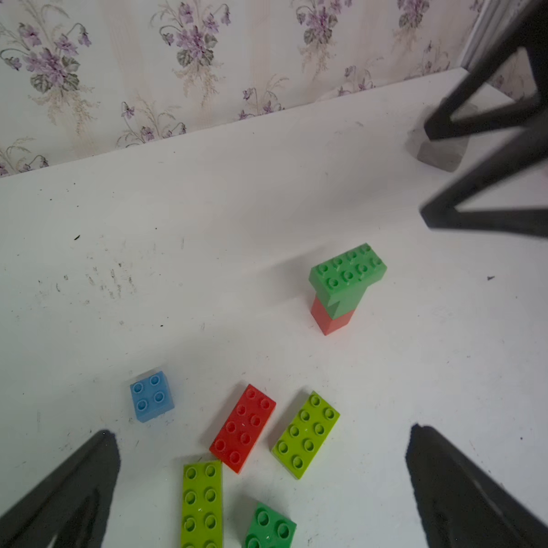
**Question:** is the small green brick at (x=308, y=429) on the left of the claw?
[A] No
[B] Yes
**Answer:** A

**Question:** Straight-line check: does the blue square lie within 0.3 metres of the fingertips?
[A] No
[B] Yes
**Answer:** B

